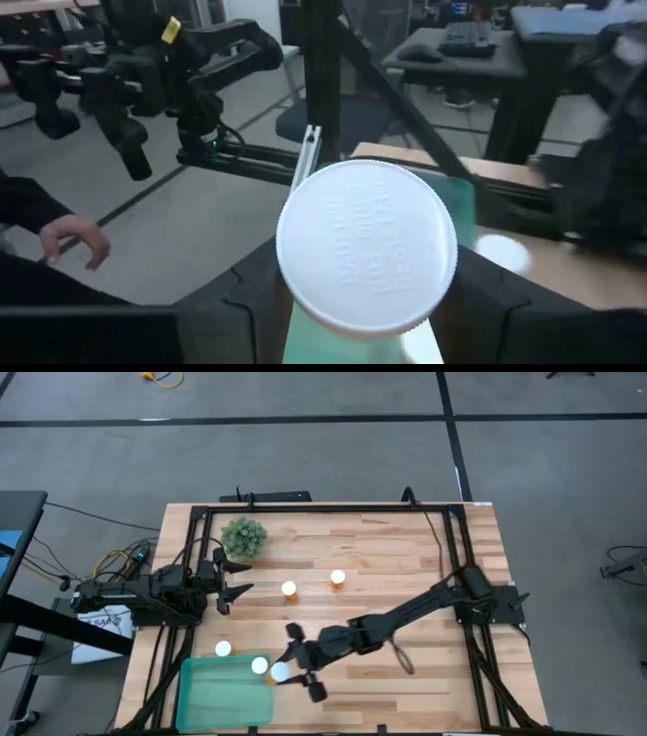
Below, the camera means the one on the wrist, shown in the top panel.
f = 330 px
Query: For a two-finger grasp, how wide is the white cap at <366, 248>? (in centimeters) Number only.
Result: 4.2
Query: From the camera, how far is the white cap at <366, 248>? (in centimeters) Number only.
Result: 7.6
